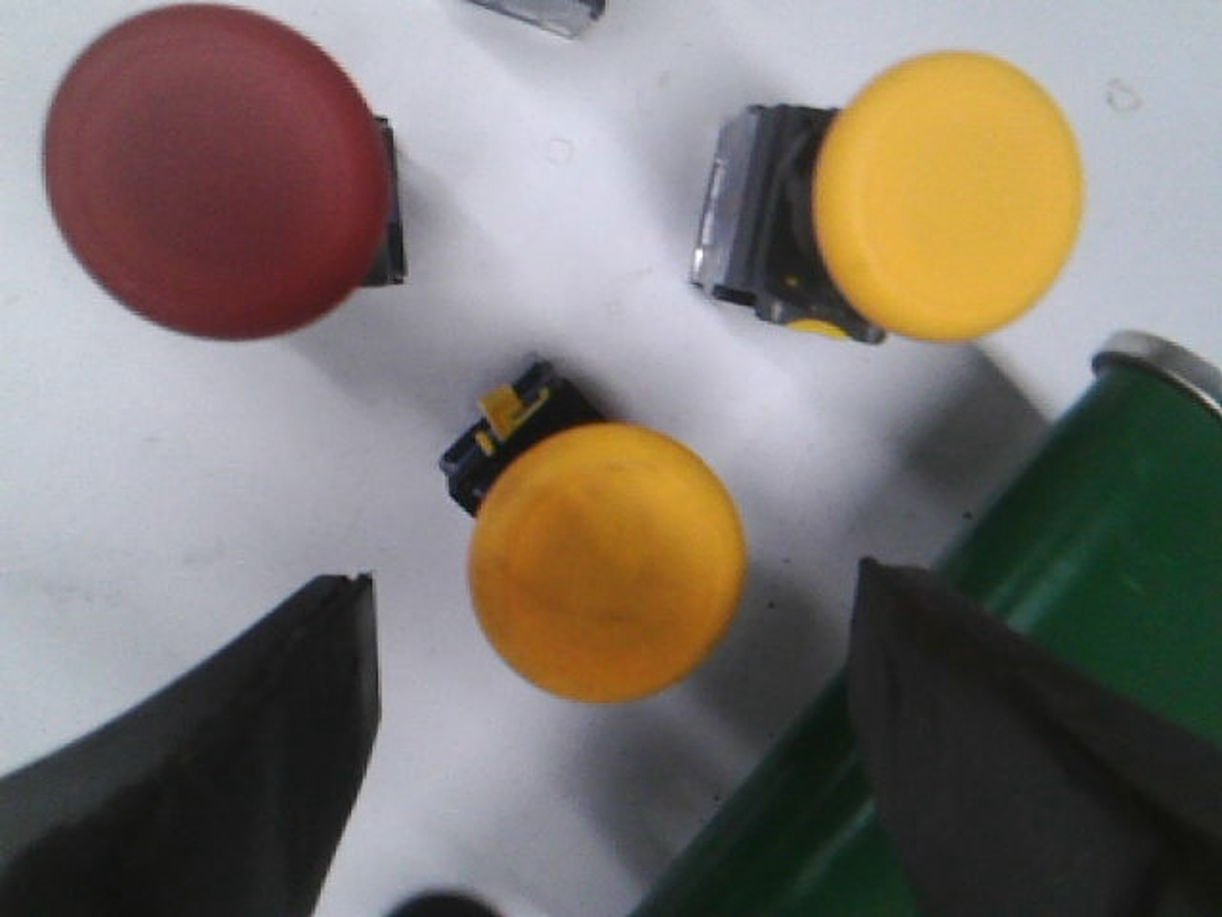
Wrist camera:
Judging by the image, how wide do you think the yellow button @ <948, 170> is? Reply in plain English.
A grasp on the yellow button @ <948, 170> requires a jaw opening of about 38 millimeters.
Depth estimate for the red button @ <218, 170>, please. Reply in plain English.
From the viewpoint of this photo, the red button @ <218, 170> is 109 millimeters away.
